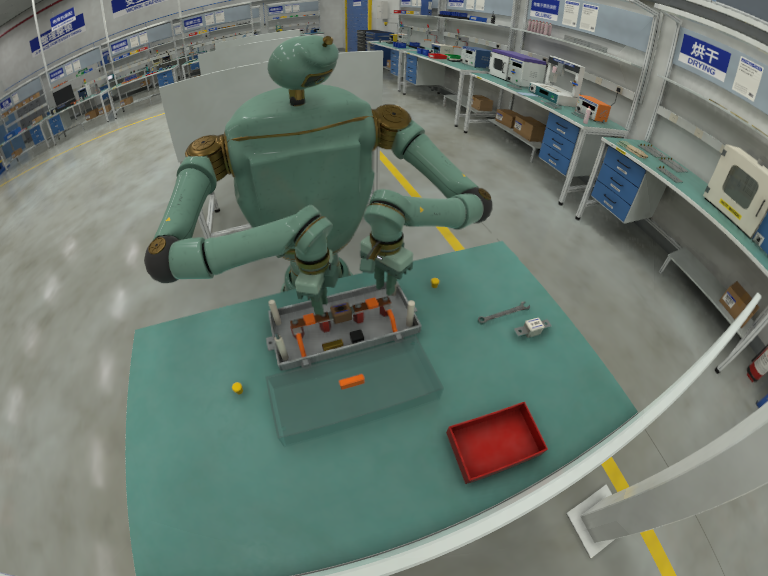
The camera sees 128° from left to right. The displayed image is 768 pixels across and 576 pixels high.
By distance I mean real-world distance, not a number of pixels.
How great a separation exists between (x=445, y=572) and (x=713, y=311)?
2833 mm

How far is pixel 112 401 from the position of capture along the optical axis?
1415mm

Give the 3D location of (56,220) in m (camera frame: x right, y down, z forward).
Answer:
(-3.940, -0.812, 2.749)

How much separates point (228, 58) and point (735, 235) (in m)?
4.561

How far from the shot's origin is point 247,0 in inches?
306.32

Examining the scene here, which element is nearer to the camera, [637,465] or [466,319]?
[466,319]

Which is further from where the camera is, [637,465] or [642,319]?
[642,319]

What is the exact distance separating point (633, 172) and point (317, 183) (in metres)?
2.390

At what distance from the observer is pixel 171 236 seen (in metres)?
0.573

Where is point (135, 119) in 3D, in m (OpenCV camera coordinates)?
(-5.375, -3.644, 5.454)

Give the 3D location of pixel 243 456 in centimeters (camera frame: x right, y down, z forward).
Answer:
(-28.7, 34.4, 60.5)

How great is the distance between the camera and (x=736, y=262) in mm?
1738

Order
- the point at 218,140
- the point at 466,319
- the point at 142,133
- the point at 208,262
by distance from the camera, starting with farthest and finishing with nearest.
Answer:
the point at 142,133, the point at 466,319, the point at 218,140, the point at 208,262

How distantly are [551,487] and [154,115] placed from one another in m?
8.056

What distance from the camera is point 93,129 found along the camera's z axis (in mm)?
5614

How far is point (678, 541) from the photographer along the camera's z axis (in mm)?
897

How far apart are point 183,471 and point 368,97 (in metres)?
1.996

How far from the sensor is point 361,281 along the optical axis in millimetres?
961

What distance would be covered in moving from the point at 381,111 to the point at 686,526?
2.252 meters

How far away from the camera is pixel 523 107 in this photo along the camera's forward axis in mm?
3763

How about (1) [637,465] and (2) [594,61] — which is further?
(2) [594,61]

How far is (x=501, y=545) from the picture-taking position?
106.3cm

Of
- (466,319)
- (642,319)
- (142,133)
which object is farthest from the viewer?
(142,133)
